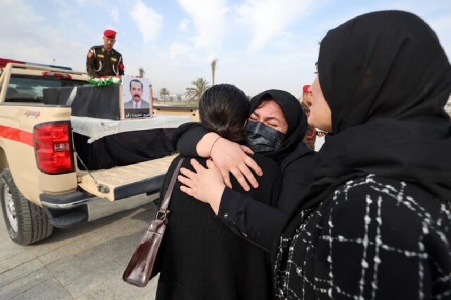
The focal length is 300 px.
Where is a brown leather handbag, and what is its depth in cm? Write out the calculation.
Pixel: (150, 242)
Edge pixels: (134, 284), (183, 158)
Apparent span = sqrt((183 - 134)^2 + (284 - 158)^2) = 135 px
Actual span: about 59.2 cm
Distance from the camera = focal length * actual span / apparent span = 300 * 59.2 / 135 = 131.6 cm
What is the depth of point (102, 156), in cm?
290.6
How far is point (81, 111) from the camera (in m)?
3.810
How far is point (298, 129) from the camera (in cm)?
140.7
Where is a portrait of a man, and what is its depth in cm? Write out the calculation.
Pixel: (136, 96)
Edge pixels: (135, 78), (137, 109)
Apparent span = sqrt((137 - 135)^2 + (109 - 78)^2) = 31 px
Actual span: about 36.2 cm
Distance from the camera = focal length * actual span / apparent span = 300 * 36.2 / 31 = 350.3 cm
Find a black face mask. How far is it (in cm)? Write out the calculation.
Pixel: (262, 137)
Edge pixels: (244, 130), (281, 144)
Apparent span = sqrt((281 - 244)^2 + (144 - 130)^2) = 40 px
Actual span: about 17.6 cm
Distance from the camera = focal length * actual span / apparent span = 300 * 17.6 / 40 = 132.0 cm
